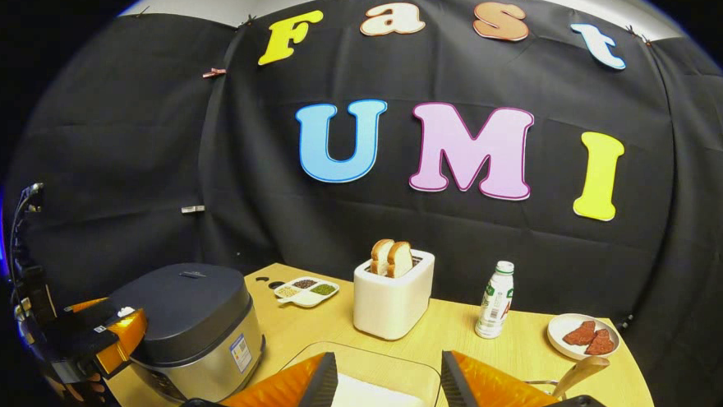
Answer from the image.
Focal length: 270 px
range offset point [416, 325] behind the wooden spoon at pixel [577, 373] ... 16.6 inches
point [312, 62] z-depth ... 33.8 inches
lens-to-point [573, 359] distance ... 12.3 inches
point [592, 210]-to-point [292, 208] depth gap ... 13.7 inches
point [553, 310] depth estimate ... 23.6 inches
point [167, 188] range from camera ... 35.3 inches
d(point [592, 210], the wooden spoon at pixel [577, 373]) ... 26.4 inches
